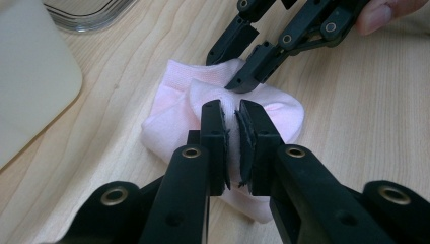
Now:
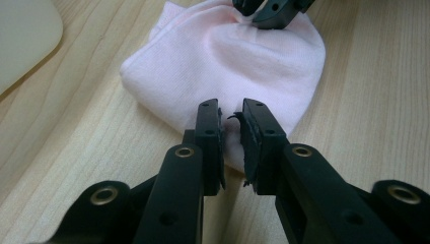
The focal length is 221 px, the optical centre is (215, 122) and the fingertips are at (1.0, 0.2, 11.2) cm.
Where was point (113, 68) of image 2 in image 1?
[126, 116]
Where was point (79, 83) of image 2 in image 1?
[96, 131]
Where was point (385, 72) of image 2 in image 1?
[364, 121]
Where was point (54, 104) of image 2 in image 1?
[74, 150]
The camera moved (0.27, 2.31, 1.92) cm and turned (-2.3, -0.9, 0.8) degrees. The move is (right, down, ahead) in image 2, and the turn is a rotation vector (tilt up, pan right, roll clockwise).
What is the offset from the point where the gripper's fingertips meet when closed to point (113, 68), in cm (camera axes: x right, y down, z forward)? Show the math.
Match in image 1: (126, 116)
Lens distortion: small
With the camera's turn undone = (126, 116) rotated by (2.3, 0.9, -0.8) degrees = (130, 108)
Disparity in y = 108 − 68 = 40 px
Pixels from centre = 108 − 122 = -14 px
Depth = (focal length × move down − pixels from centre × move ahead) ÷ disparity = (221 × 2.31 − (-14) × 1.92) ÷ 40 = (510.51 − (-26.88)) ÷ 40 = 537.39 ÷ 40 = 13.4 cm
Right of the camera = (x − centre x) × depth ÷ focal length = (113 − 215) × 13.4 ÷ 221 = -6.2 cm
Down from the camera = (y − centre y) × depth ÷ focal length = (68 − 122) × 13.4 ÷ 221 = -3.3 cm
From the fingertips = (right, down, depth) − fingertips = (-6.2, -3.3, 13.4) − (1.0, 0.2, 11.2) = (-7.2, -3.5, 2.2) cm
Between the fingers? no
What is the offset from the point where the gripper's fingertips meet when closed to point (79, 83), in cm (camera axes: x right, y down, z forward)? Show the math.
Match in image 1: (96, 131)
Lens distortion: small
With the camera's turn undone = (96, 131) rotated by (2.3, 0.9, -0.8) degrees = (101, 124)
Disparity in y = 124 − 83 = 41 px
Pixels from centre = 124 − 122 = 2 px
Depth = (focal length × move down − pixels from centre × move ahead) ÷ disparity = (221 × 2.31 − 2 × 1.92) ÷ 41 = (510.51 − 3.84) ÷ 41 = 506.67 ÷ 41 = 12.4 cm
Right of the camera = (x − centre x) × depth ÷ focal length = (79 − 215) × 12.4 ÷ 221 = -7.6 cm
Down from the camera = (y − centre y) × depth ÷ focal length = (83 − 122) × 12.4 ÷ 221 = -2.2 cm
From the fingertips = (right, down, depth) − fingertips = (-7.6, -2.2, 12.4) − (1.0, 0.2, 11.2) = (-8.6, -2.4, 1.2) cm
Between the fingers? no
